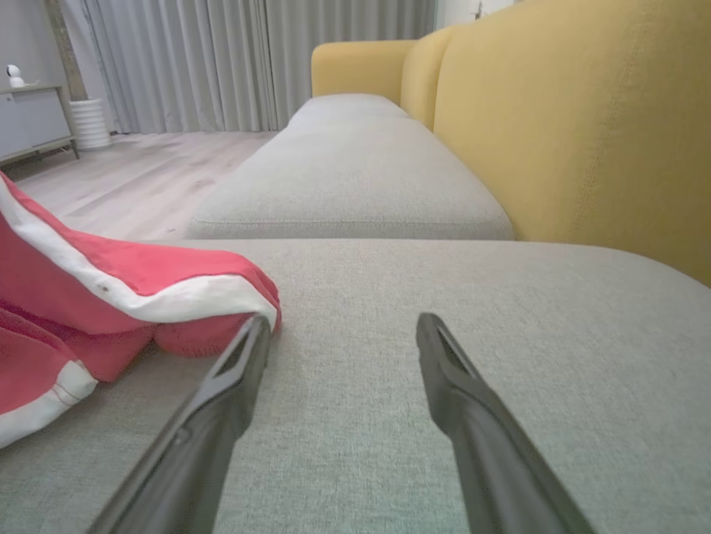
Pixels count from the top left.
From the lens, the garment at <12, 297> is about 18.2 cm away.
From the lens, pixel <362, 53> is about 257.8 cm away.
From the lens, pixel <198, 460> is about 6.3 cm away.
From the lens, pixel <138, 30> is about 323.7 cm away.
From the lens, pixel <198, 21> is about 322.0 cm away.
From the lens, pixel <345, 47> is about 263.8 cm away.
